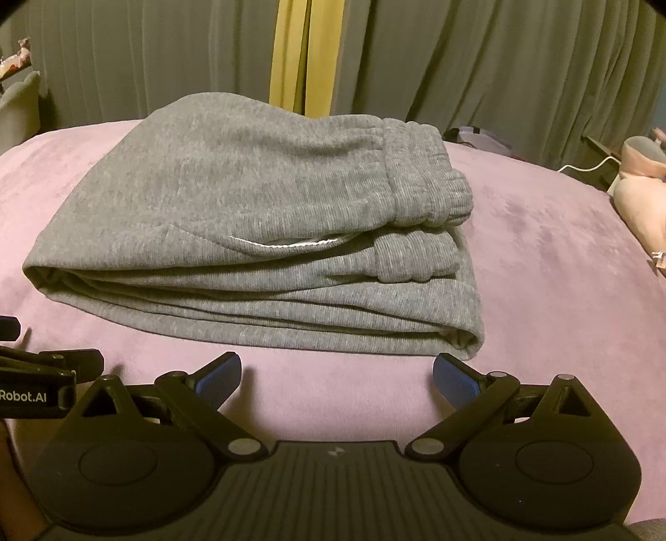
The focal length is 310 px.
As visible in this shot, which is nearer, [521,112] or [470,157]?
[470,157]

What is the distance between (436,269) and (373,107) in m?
1.057

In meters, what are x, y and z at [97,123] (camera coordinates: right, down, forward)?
(-1.133, -0.757, 0.977)

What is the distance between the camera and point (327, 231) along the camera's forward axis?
0.163 metres

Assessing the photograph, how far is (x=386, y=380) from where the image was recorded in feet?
0.586

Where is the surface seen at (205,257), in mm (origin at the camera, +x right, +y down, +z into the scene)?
(-69, -14, 150)

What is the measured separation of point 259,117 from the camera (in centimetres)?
25.9

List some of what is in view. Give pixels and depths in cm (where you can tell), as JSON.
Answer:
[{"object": "waistband", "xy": [425, 183], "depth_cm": 17.4}, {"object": "pink blanket", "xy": [541, 271], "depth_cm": 25.7}, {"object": "white cable", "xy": [585, 170]}]

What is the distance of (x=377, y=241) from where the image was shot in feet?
0.586

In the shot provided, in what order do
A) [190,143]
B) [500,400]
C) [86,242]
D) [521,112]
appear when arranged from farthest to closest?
[521,112], [190,143], [86,242], [500,400]

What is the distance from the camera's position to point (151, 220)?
0.188 meters

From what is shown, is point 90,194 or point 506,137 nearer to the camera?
point 90,194

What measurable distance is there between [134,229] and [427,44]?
44.14 inches

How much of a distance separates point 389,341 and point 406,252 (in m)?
0.055

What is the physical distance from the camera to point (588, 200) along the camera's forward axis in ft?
1.293

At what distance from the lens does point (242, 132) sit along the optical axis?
236 millimetres

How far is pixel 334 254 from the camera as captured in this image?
17.4cm

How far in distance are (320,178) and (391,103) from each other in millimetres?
1015
